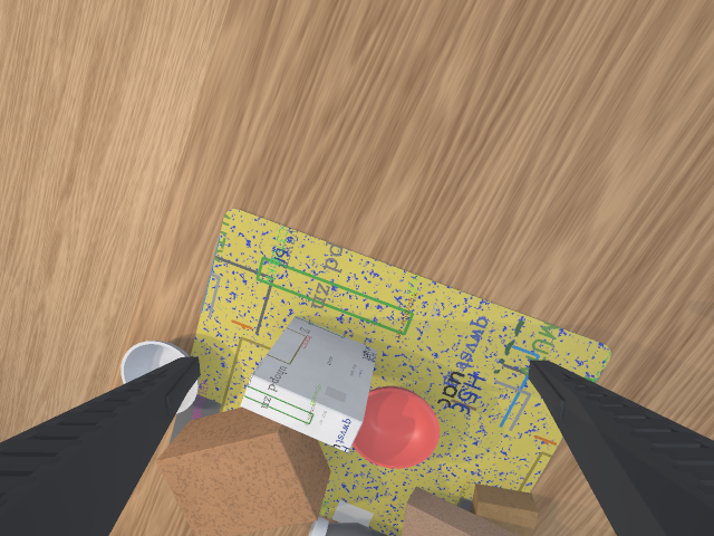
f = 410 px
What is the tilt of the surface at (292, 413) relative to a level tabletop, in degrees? 0
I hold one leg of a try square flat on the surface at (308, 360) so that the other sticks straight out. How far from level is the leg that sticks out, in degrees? 0
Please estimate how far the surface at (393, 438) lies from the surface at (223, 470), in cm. 15.6
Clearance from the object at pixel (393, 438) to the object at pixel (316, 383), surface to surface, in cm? 0.5
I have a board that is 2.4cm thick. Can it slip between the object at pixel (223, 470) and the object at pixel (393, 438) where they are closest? yes
